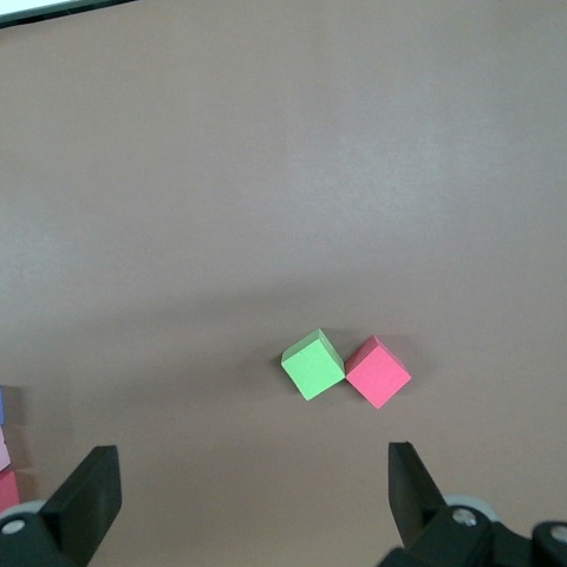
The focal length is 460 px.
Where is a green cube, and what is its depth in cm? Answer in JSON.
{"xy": [312, 360], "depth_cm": 57.7}
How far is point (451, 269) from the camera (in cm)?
61.1
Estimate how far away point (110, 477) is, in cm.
14.2
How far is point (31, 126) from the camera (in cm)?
62.5
